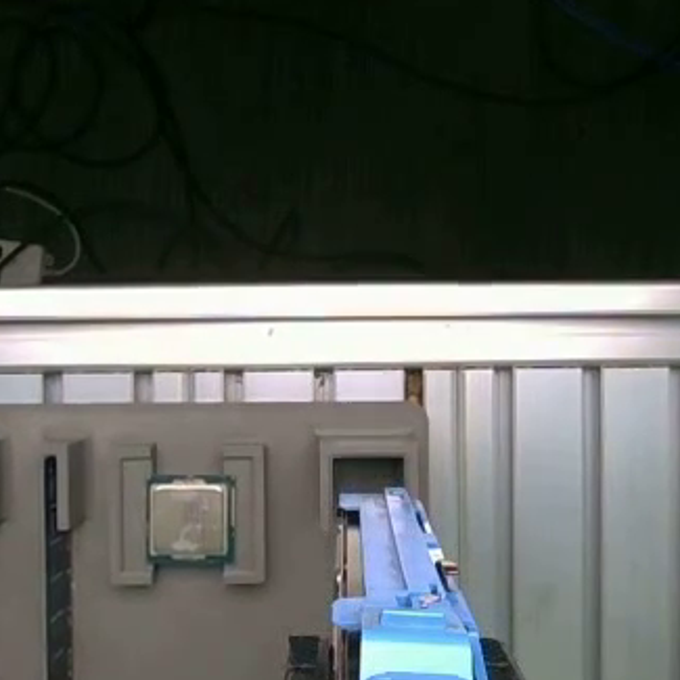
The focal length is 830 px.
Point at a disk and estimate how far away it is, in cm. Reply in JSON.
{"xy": [409, 674], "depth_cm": 12.1}
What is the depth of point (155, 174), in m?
1.170
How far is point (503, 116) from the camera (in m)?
1.179
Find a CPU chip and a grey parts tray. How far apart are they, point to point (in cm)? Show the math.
CPU chip: at (189, 519), depth ≈ 34.1 cm
Grey parts tray: at (189, 653), depth ≈ 35.3 cm
Difference in the image plane ≈ 6.0 cm
Depth difference = 35.3 - 34.1 = 1.2 cm
Total distance = √(difference in the image plane² + depth difference²) = √(6.0² + 1.2²) = 6.1 cm
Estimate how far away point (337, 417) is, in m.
0.354
